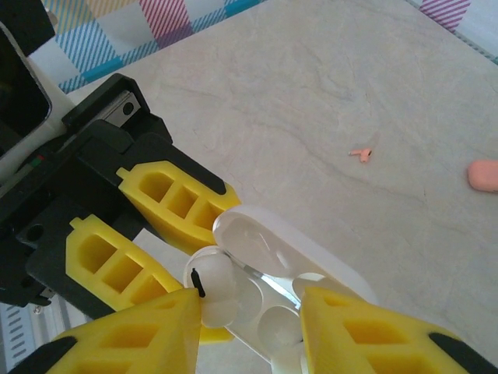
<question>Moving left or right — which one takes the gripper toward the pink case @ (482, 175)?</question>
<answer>right</answer>
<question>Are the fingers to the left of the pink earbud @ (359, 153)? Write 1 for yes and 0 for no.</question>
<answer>1</answer>
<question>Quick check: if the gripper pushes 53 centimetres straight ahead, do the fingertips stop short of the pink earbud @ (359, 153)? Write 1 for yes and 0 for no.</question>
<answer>0</answer>
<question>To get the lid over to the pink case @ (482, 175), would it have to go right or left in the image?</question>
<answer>right</answer>
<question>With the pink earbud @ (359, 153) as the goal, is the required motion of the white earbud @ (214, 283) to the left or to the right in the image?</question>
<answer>right</answer>
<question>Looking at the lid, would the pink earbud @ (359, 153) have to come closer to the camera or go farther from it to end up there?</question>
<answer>closer</answer>
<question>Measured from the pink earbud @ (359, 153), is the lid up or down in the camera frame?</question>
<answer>down</answer>
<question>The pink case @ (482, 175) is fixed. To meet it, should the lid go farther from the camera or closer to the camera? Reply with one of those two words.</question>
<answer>farther</answer>
